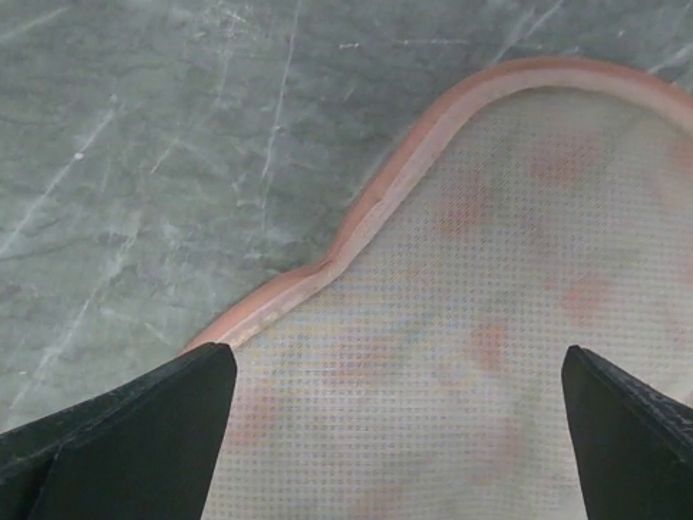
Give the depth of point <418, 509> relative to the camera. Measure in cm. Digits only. 25.7
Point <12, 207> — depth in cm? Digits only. 24.8
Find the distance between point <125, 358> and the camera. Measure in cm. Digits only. 25.1
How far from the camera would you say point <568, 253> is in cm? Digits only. 25.4
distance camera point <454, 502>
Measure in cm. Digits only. 25.8
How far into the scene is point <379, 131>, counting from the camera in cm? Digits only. 25.1
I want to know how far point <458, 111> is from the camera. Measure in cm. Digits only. 24.1
